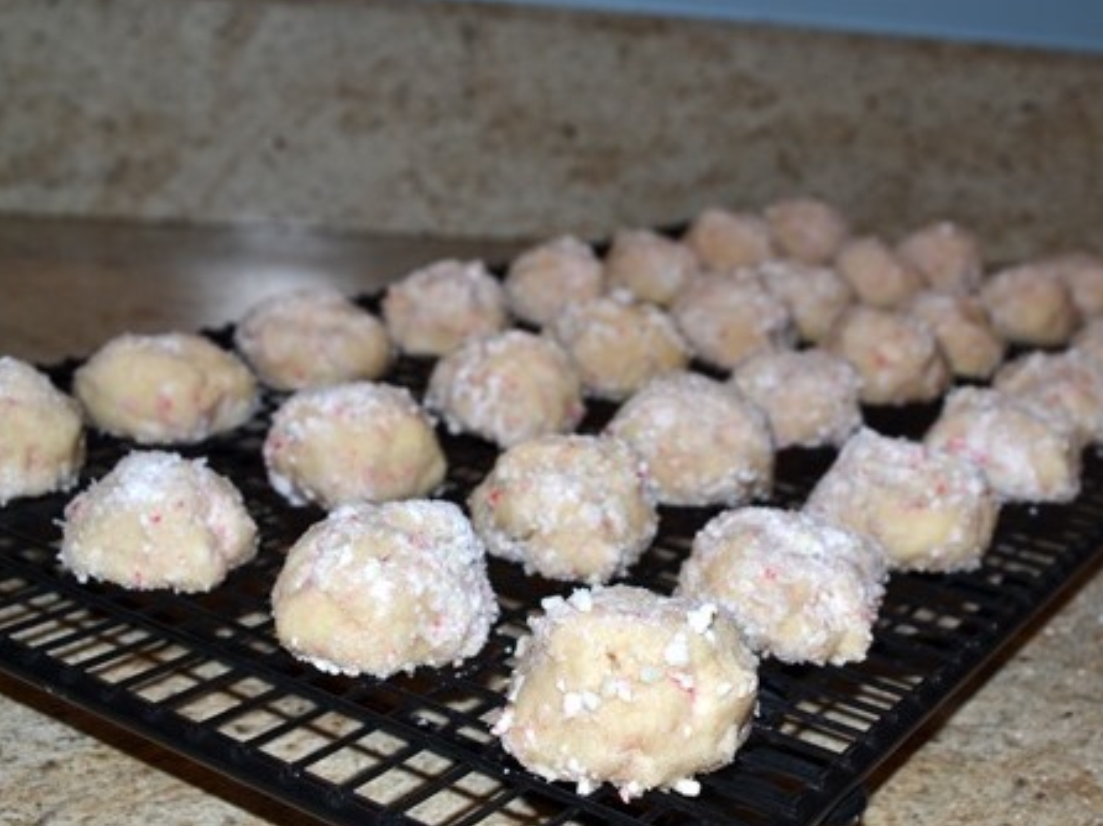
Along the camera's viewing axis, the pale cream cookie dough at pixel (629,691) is 40 cm out.
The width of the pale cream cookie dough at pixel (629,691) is 4 cm.
